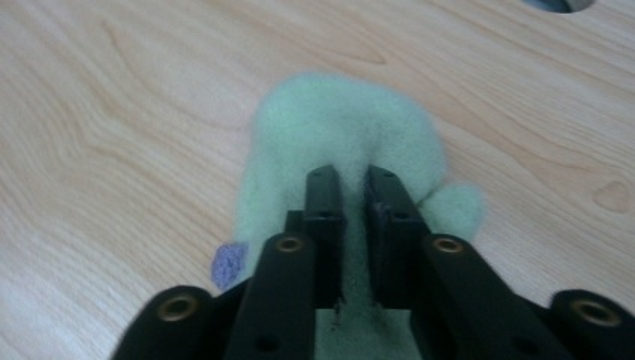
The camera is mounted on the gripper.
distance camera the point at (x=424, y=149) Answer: 96 mm
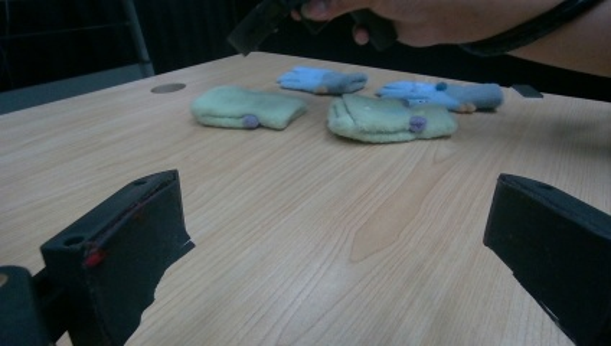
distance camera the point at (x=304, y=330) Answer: 138 mm
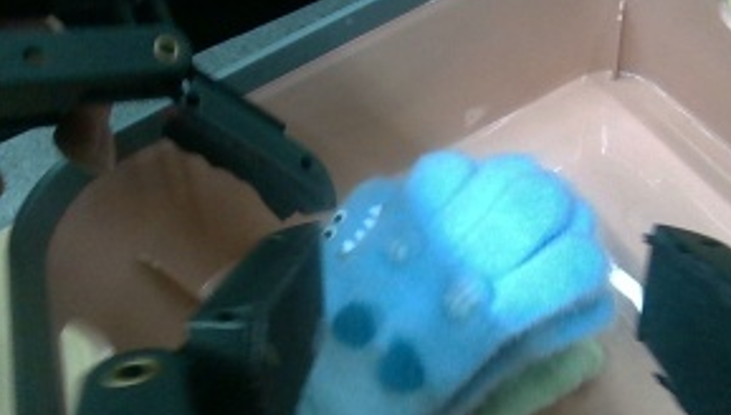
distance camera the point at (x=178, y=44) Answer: 121 mm
